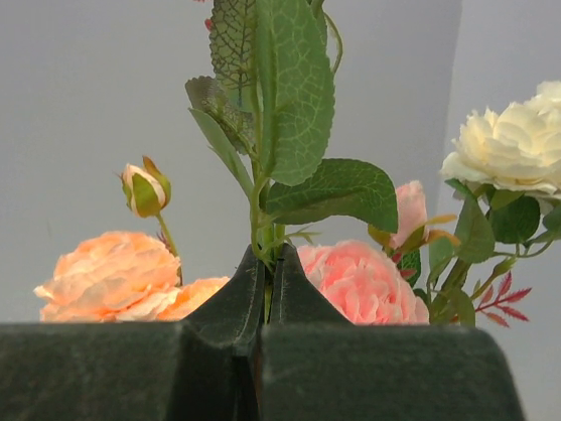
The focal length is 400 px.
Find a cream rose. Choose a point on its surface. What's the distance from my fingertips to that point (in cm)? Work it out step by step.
Where the fingertips would meet: at (274, 256), depth ≈ 14.9 cm
Cream rose: at (542, 153), depth ≈ 16.9 cm
Ahead = object depth − fingertip depth = 16.9 − 14.9 = 2.0 cm
Right of the fingertips ≈ 11.5 cm
Down from the fingertips ≈ -4.1 cm
Distance = √(ahead² + right² + down²) = √(2.0² + 11.5² + (-4.1)²) = 12.4 cm
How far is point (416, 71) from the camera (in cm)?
53.7
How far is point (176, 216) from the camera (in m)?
0.51
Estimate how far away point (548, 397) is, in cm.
43.8
